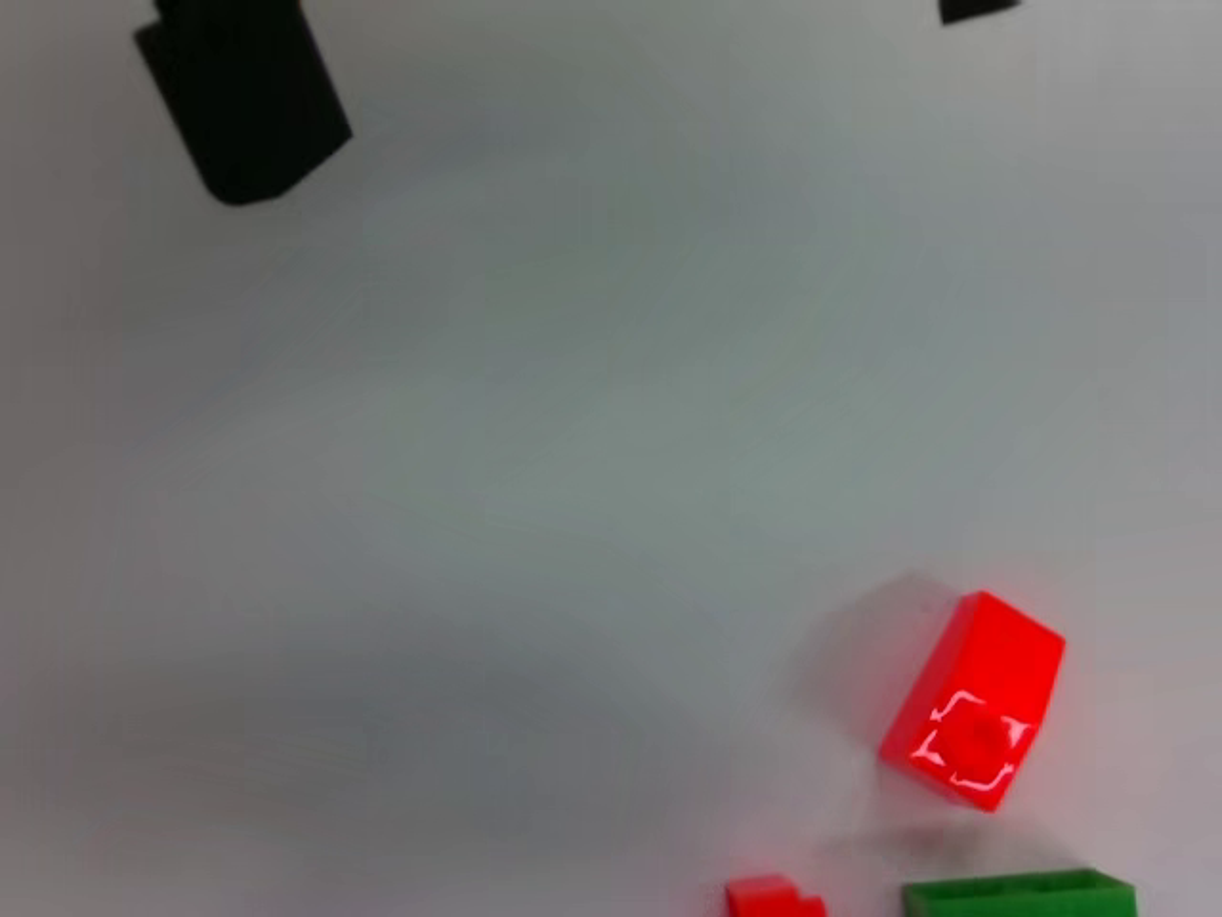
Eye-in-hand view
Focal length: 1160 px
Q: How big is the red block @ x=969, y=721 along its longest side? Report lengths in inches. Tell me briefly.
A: In real life, the red block @ x=969, y=721 is about 1.2in long.
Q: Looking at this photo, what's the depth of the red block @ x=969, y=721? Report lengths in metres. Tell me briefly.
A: The red block @ x=969, y=721 sits 0.177m from the camera.
